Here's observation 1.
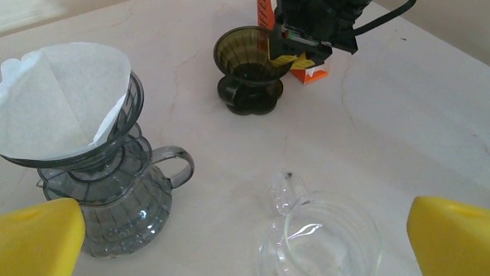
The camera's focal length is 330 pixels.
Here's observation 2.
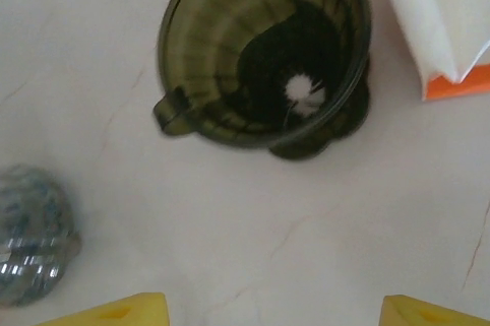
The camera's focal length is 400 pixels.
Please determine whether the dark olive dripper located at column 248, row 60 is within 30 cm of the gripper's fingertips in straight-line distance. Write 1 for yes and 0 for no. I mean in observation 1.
0
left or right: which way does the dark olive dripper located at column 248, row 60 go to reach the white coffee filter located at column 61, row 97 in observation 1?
left
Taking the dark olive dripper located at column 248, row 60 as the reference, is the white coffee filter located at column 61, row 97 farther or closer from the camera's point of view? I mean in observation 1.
closer
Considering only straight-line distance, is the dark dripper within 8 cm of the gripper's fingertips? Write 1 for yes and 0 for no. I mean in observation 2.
0
